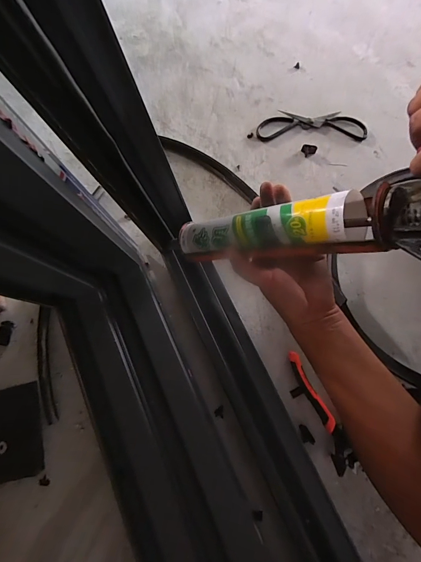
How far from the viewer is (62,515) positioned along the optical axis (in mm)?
410

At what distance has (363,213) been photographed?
264 millimetres

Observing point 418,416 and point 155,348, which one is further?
point 155,348

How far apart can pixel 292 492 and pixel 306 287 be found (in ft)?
0.87

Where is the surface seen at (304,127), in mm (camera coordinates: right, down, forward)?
(188, -306, 596)

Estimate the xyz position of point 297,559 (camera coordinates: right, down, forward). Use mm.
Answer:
(108, 344, 377)

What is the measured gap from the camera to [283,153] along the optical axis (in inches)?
22.94

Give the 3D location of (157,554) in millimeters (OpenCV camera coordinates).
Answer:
(-59, 308, 344)

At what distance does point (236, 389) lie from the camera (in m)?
0.42

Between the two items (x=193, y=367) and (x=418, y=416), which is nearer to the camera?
(x=418, y=416)

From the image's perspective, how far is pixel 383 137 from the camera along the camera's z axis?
59.2 centimetres

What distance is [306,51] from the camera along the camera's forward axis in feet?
2.17

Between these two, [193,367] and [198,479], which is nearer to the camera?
[198,479]

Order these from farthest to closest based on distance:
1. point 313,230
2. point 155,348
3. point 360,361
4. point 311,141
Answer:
1. point 311,141
2. point 155,348
3. point 360,361
4. point 313,230

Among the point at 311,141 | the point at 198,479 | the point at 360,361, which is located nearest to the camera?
the point at 360,361

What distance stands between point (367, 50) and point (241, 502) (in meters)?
0.91

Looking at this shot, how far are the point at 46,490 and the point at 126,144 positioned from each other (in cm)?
46.2

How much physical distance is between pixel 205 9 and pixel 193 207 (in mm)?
538

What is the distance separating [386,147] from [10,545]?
2.901 feet

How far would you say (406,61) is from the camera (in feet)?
2.17

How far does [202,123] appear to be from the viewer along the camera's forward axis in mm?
599

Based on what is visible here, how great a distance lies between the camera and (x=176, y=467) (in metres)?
0.37

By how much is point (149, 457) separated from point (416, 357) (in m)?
0.43
